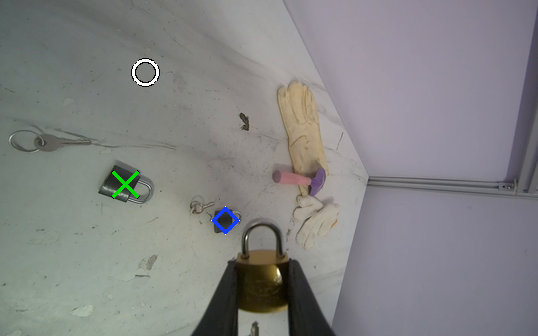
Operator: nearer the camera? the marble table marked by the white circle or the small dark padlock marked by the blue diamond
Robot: the marble table
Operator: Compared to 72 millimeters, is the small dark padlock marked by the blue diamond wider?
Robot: no
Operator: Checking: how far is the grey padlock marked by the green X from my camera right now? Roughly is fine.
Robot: 218 millimeters
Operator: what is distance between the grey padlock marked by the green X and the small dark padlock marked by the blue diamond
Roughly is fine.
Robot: 146 millimeters
